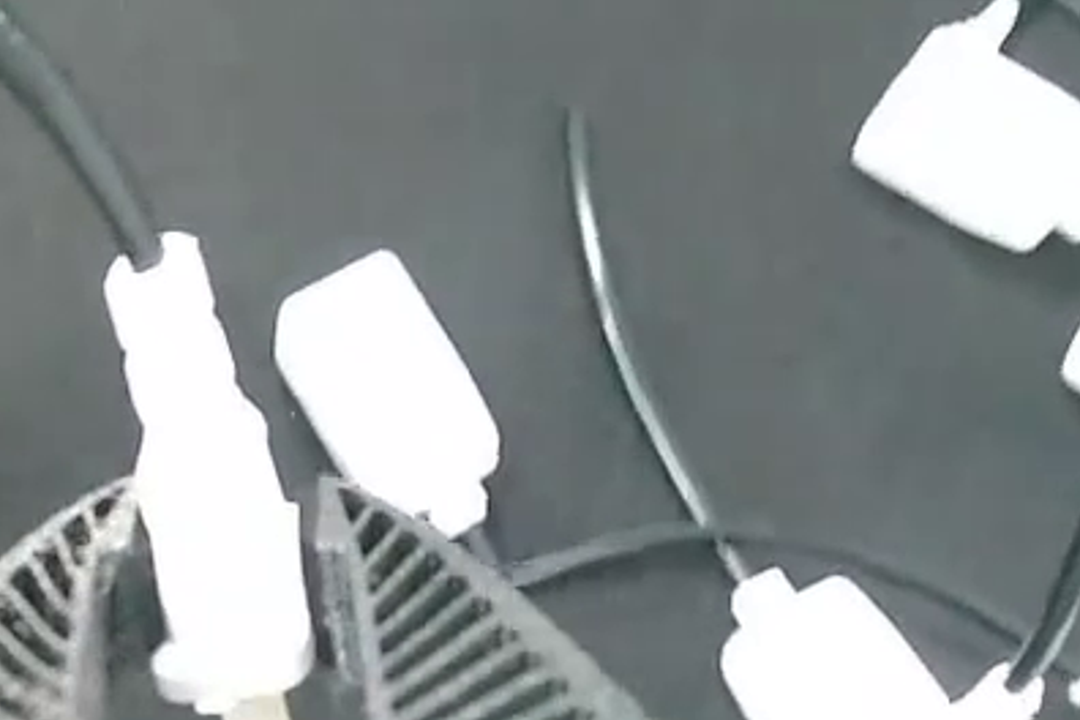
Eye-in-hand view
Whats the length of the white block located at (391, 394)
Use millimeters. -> 60
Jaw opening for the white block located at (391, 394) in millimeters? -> 33
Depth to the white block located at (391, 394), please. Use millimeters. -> 247
